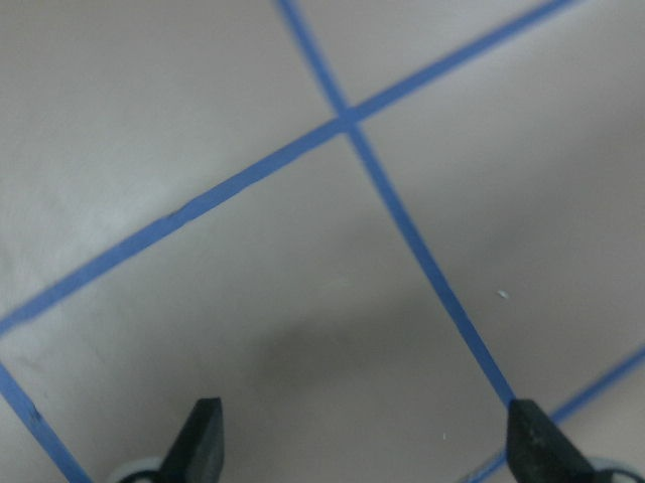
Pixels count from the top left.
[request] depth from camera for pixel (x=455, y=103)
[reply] Around 0.30 m.
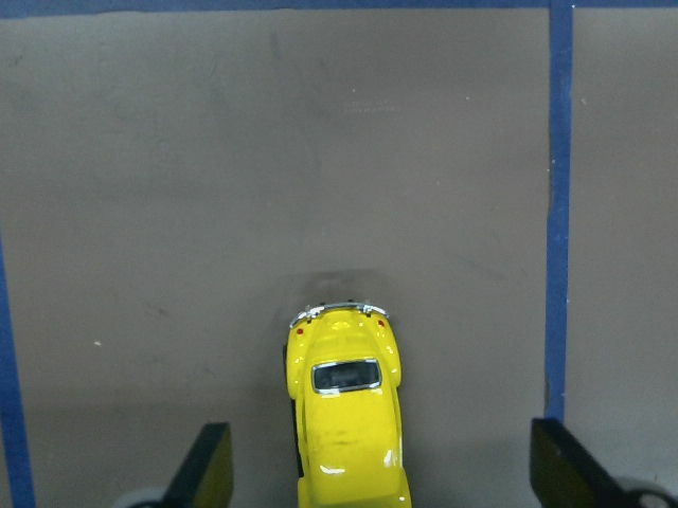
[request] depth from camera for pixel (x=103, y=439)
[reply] Around 0.21 m.
